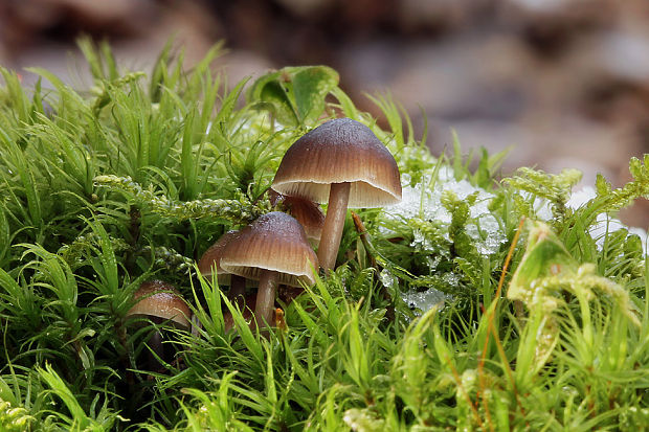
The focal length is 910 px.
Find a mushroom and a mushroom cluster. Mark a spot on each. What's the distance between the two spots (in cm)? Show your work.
Mushroom: pixel (338, 176), depth ≈ 15.4 cm
Mushroom cluster: pixel (282, 233), depth ≈ 15.0 cm
Difference in the image plane ≈ 1.3 cm
Depth difference = 15.4 - 15.0 = 0.4 cm
Distance = √(difference in the image plane² + depth difference²) = √(1.3² + 0.4²) = 1.4 cm
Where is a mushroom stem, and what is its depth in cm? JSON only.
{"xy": [333, 225], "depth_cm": 16.3}
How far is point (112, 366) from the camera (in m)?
0.159
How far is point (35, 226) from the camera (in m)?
0.170
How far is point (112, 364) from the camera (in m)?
0.159
